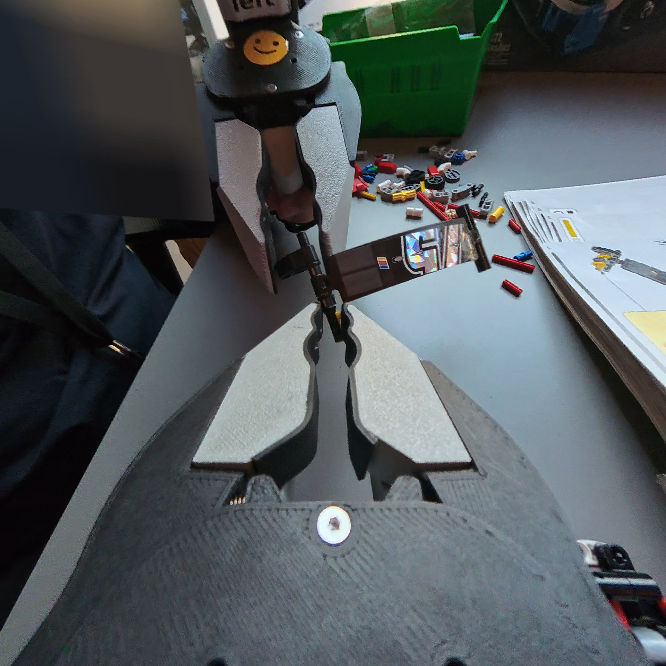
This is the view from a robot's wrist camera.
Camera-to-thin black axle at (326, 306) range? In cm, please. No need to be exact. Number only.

14

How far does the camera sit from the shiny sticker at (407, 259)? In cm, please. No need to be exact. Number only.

14

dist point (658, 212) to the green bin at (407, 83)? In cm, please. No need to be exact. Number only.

29

